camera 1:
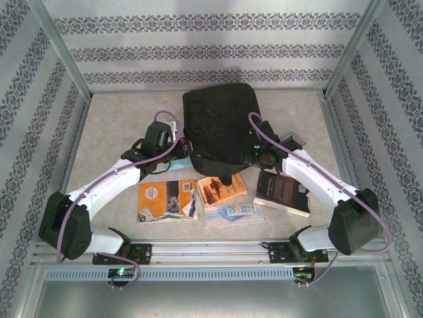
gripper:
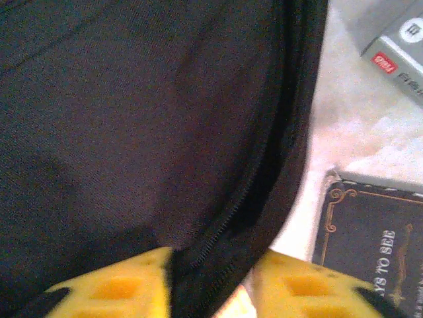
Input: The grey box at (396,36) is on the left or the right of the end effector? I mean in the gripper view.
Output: right
